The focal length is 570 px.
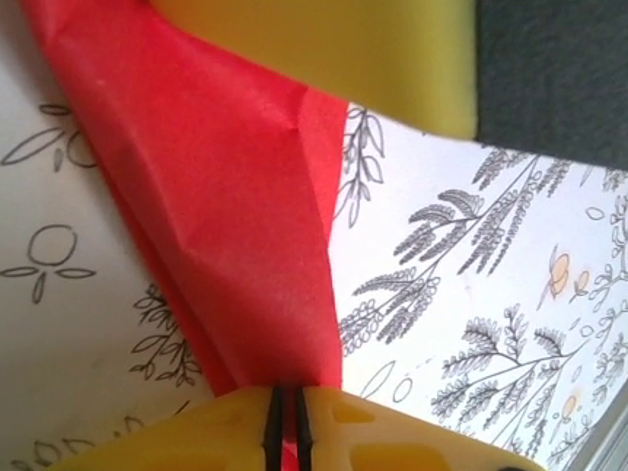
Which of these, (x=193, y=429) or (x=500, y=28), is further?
(x=193, y=429)

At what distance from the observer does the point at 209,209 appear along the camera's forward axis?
7.5cm

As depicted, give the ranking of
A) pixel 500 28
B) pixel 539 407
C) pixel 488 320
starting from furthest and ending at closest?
pixel 539 407 → pixel 488 320 → pixel 500 28

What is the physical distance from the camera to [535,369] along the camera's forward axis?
18.2cm

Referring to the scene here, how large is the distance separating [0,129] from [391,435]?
60 millimetres

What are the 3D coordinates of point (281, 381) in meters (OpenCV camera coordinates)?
(-0.005, 0.023, 0.093)

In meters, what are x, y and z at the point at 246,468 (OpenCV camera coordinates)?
(-0.008, 0.027, 0.066)

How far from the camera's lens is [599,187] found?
6.84 inches

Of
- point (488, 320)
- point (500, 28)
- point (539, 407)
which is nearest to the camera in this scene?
point (500, 28)

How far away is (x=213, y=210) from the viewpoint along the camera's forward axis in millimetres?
76

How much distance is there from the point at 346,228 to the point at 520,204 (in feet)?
0.201

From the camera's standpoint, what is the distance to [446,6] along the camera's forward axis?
0.135 feet

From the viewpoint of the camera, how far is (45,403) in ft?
0.245

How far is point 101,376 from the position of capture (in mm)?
79

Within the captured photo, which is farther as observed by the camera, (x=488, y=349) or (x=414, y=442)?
(x=488, y=349)

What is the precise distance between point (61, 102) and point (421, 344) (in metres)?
0.097

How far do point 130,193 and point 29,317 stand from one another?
2.0cm

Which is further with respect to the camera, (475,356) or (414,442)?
(475,356)

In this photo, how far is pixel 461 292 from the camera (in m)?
0.138

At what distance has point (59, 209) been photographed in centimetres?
6.8

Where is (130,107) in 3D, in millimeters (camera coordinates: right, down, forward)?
(-21, -15, 64)

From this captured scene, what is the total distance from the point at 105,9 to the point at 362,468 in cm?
6.3
